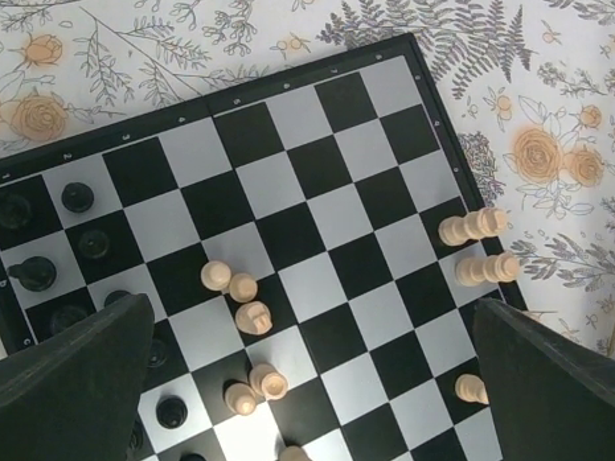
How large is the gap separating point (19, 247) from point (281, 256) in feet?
0.44

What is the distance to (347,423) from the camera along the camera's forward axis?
1.051ft

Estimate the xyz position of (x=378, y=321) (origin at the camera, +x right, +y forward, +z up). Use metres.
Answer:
(0.042, 0.332, -0.053)

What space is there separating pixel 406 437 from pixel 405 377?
0.04m

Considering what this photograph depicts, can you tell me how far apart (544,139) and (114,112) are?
0.29 meters

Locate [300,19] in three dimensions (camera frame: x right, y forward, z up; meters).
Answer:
(-0.004, 0.364, 0.135)

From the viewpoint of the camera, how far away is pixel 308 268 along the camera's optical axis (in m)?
0.33

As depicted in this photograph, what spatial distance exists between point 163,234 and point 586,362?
0.25m

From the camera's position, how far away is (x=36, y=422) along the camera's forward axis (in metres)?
0.09

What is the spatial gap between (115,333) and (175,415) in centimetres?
18.7

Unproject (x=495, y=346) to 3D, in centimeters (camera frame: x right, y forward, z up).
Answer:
(4.4, 13.1, -2.7)

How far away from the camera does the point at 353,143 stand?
34.3 cm

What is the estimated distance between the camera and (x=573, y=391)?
0.09m

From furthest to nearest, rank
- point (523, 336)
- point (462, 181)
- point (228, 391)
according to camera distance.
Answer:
point (462, 181), point (228, 391), point (523, 336)

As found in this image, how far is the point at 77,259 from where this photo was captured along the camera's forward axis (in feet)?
0.98

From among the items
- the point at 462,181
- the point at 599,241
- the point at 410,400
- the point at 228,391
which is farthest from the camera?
the point at 599,241

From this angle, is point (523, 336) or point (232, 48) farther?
point (232, 48)

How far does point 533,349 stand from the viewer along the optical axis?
0.11 m

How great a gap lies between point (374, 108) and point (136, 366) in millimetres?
251

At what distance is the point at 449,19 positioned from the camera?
390 millimetres

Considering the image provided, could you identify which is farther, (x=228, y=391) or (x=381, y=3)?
(x=381, y=3)

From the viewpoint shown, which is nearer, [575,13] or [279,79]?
[279,79]

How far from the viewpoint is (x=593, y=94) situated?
0.41 m
